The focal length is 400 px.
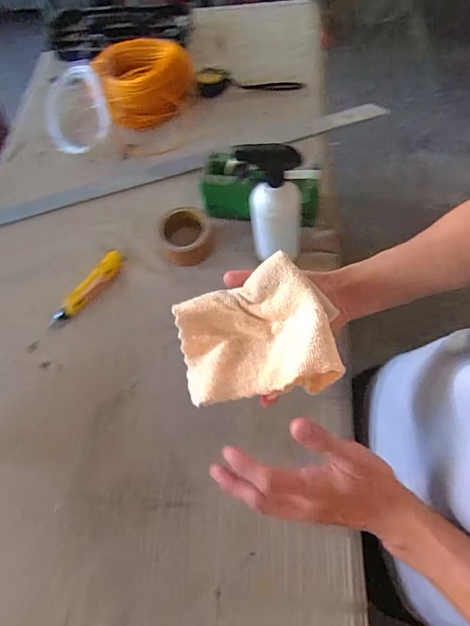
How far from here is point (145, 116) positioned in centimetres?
83.9

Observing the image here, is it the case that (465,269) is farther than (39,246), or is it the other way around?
(39,246)

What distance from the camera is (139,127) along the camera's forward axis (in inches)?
33.19

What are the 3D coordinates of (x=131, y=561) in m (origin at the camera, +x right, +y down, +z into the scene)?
(-0.131, 0.312, 0.535)

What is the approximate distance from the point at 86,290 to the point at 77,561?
394 mm

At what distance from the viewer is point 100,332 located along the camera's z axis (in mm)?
668

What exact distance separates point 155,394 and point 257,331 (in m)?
0.30

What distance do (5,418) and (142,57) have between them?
757 millimetres

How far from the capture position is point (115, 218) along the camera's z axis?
76.3 cm

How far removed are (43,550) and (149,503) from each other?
14.7cm

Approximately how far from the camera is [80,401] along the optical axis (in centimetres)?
62.6

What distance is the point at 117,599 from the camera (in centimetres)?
51.7

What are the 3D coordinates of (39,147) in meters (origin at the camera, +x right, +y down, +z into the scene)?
(-0.422, -0.359, 0.841)

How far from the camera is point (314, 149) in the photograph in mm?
807

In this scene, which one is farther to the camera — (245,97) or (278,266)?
(245,97)

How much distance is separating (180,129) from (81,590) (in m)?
0.81

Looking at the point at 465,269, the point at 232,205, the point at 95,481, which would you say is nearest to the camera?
the point at 465,269

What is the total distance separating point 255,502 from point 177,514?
0.26 meters

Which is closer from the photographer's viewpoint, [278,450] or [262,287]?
[262,287]

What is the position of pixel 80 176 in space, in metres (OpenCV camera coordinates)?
(-0.322, -0.287, 0.817)

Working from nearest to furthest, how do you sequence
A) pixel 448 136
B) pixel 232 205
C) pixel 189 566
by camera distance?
pixel 189 566 < pixel 232 205 < pixel 448 136

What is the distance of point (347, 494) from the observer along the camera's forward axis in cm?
32.9

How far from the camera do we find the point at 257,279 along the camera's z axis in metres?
0.39
